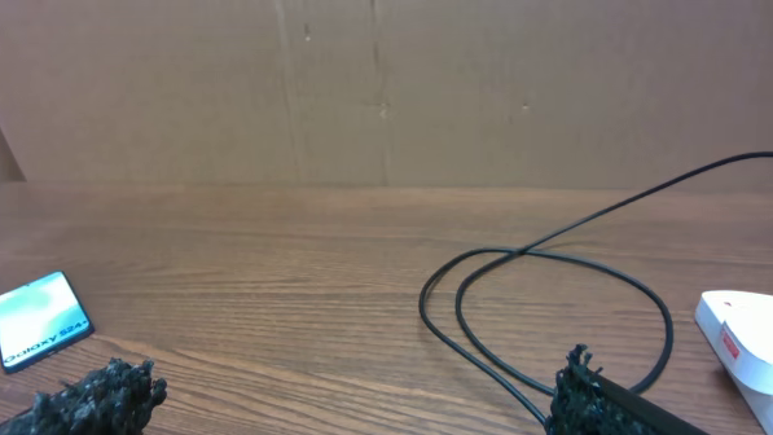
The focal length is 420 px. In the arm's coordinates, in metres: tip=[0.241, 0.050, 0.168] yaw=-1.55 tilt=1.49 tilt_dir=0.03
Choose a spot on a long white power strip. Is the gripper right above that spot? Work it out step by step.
Long white power strip: at (728, 328)
Spot straight below the gripper: below the picture
Error right in the picture ≈ 0.228 m
Error up in the picture ≈ 0.140 m
Picture right, in the arm's axes = (cos(yaw), sin(yaw)) = (cos(-1.55), sin(-1.55)) = (0.021, -1.000)
Picture up, in the arm's axes = (-sin(yaw), cos(yaw)) = (1.000, 0.021)
Move = error right · picture right + error up · picture up = 0.228 · (0.021, -1.000) + 0.140 · (1.000, 0.021) = (0.145, -0.225) m
New position = tip + move = (0.241, 0.050) + (0.145, -0.225) = (0.386, -0.175) m
Length of the move = √(0.145² + (-0.225)²) = 0.268 m
Lined up (within 0.02 m)? 0.268 ≥ 0.02, so no
